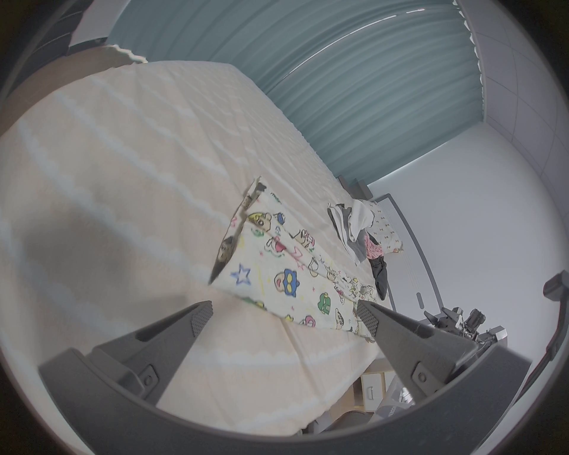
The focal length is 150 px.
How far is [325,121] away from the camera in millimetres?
1246

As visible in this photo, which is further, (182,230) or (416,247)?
(416,247)

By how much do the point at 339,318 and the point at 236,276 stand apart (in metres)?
0.270

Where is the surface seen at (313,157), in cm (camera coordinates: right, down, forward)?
(20.0, -48.9, 99.6)

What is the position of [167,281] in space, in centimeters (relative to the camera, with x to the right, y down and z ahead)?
(-10.5, 4.9, 11.3)

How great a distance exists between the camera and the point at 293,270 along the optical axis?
23.8 cm

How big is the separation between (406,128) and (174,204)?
2.130 m

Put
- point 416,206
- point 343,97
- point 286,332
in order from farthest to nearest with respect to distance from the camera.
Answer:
1. point 416,206
2. point 343,97
3. point 286,332

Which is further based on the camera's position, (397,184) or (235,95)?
(397,184)

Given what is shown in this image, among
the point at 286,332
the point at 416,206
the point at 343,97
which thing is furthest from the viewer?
the point at 416,206

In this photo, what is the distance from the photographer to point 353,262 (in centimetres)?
62.7

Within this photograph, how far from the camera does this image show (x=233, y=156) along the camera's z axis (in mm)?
277

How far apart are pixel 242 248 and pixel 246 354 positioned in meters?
0.120

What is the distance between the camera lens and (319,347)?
0.222 metres

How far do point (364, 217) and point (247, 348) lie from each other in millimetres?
670

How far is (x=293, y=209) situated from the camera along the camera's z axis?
1.252ft

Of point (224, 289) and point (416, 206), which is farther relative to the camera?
point (416, 206)

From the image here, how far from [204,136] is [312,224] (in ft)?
1.111

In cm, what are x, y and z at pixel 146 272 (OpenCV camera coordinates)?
(-11.9, 3.9, 10.1)

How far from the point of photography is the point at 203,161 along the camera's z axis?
0.209 metres

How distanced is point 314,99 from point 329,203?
3.490 feet

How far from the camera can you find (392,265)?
1323 mm

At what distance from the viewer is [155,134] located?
15.3 cm
